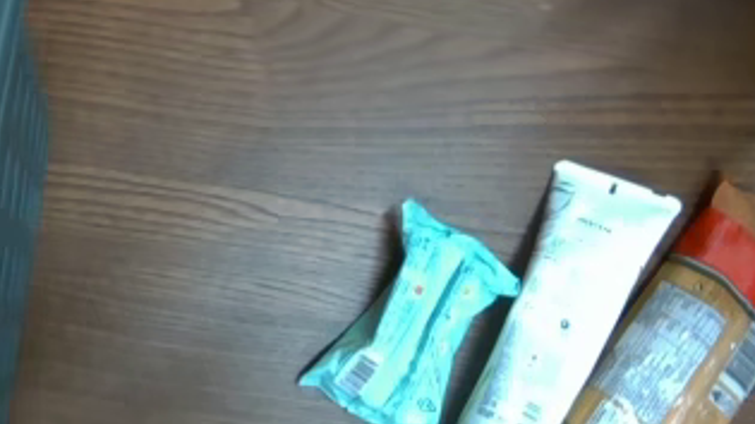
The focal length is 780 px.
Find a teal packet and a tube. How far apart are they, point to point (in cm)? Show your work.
Teal packet: at (382, 372), depth: about 43.8 cm
Tube: at (609, 216), depth: about 46.6 cm
Gap across the image: about 16.6 cm
Depth gap = 46.6 - 43.8 = 2.8 cm
Distance = sqrt(gap across the image^2 + depth gap^2) = sqrt(16.6^2 + 2.8^2) = 16.8 cm
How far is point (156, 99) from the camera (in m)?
0.476
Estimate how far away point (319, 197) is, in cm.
47.9
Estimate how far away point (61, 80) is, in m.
0.472
